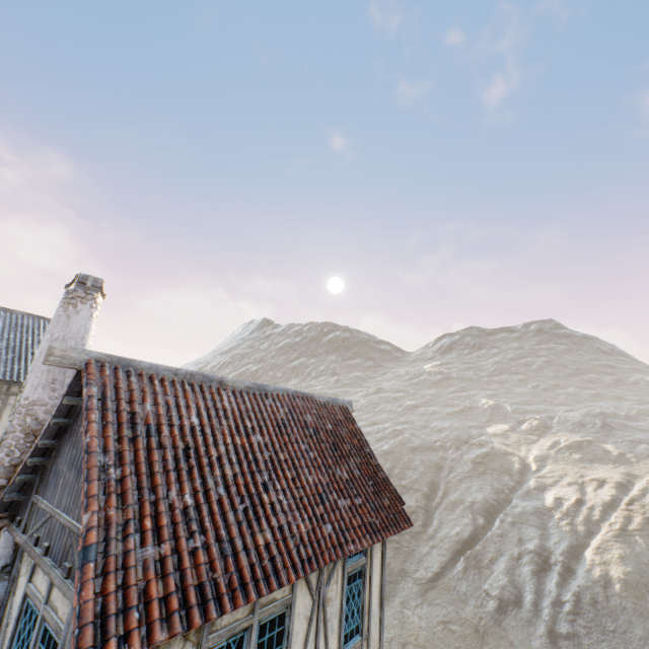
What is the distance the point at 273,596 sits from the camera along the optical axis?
16.8 feet

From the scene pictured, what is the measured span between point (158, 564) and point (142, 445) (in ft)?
5.28

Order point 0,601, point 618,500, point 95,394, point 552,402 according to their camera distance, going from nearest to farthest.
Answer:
1. point 95,394
2. point 0,601
3. point 618,500
4. point 552,402

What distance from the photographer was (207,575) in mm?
4113

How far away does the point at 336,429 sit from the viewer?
920 cm

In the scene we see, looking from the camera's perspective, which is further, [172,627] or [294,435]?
[294,435]

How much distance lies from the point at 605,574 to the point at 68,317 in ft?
107

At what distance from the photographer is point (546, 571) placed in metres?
22.7

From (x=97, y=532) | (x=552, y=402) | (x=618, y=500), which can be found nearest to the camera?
(x=97, y=532)

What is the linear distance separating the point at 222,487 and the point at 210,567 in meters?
1.17

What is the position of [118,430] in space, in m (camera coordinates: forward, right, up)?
(4.76, -3.03, -1.55)

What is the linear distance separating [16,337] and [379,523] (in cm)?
1525

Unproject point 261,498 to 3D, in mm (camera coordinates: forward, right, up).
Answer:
(5652, -1104, -3029)

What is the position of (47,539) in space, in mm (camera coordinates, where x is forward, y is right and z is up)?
(4789, -4093, -3180)

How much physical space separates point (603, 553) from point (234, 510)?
30.6m

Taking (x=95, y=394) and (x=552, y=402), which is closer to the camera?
(x=95, y=394)

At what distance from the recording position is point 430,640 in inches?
762

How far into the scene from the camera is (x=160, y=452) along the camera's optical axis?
16.4 ft

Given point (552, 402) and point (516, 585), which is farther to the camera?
point (552, 402)

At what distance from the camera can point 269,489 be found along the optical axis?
19.4ft

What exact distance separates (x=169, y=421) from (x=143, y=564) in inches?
83.9

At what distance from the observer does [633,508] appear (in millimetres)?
26797

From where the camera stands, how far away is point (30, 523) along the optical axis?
532cm
